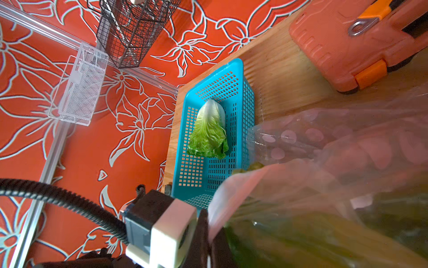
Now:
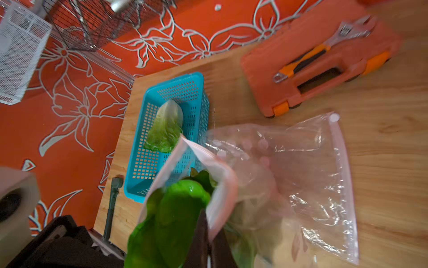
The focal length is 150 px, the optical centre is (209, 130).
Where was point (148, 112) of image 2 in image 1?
[189, 116]
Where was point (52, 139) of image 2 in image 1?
[118, 152]
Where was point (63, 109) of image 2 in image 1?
[123, 125]
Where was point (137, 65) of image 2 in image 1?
[178, 75]
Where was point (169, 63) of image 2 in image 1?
[207, 64]
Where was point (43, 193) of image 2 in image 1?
[114, 199]
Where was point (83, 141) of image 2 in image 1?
[140, 151]
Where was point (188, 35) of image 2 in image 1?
[221, 26]
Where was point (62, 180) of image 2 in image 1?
[126, 188]
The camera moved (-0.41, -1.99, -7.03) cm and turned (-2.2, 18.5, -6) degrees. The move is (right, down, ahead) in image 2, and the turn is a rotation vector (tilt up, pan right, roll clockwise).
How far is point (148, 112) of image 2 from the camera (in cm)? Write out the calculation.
Same point in image 1: (189, 116)
Lens distortion: small
Corrected for the turn = (189, 116) rotated by (2.2, -18.5, 6) degrees = (138, 103)
Parallax in x = 138 - 148 = -10 px
Pixels from centre = 138 - 209 = -71 px
Depth = (focal length * move right - pixels from centre * move ahead) / parallax = (150 * (-0.41) - (-71) * (-7.03)) / (-10) = (-61.5 - 499.13) / (-10) = -560.63 / (-10) = 56.1 cm
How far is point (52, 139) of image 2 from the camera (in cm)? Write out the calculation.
Same point in image 1: (118, 152)
Lens distortion: small
Corrected for the turn = (118, 152) rotated by (2.2, -18.5, 6) degrees = (30, 136)
Parallax in x = 30 - 52 = -22 px
Pixels from centre = 30 - 209 = -179 px
Depth = (focal length * move right - pixels from centre * move ahead) / parallax = (150 * (-0.41) - (-179) * (-7.03)) / (-22) = (-61.5 - 1258.37) / (-22) = -1319.87 / (-22) = 60.0 cm
